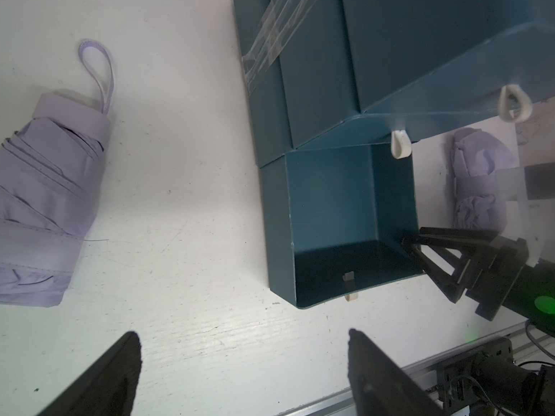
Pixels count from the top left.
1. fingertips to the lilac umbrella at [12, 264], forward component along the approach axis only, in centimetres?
7.7 cm.
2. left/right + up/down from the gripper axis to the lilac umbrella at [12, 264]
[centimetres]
Move 17.3 cm to the left and 2.7 cm down.
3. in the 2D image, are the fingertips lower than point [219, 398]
No.
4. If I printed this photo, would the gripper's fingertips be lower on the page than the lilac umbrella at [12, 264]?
Yes.
